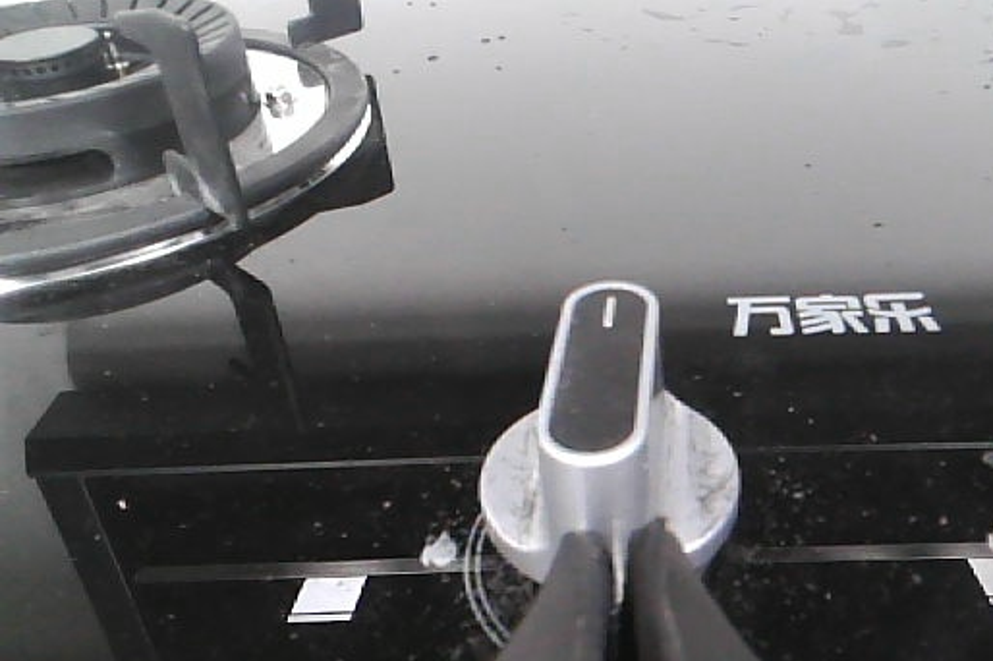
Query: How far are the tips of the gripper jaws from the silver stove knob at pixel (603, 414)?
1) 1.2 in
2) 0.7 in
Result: 1
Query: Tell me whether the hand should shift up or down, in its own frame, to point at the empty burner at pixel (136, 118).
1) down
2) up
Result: 2
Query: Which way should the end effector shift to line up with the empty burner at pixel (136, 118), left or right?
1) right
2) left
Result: 2
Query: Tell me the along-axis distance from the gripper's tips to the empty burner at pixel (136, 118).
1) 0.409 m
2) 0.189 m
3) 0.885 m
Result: 2
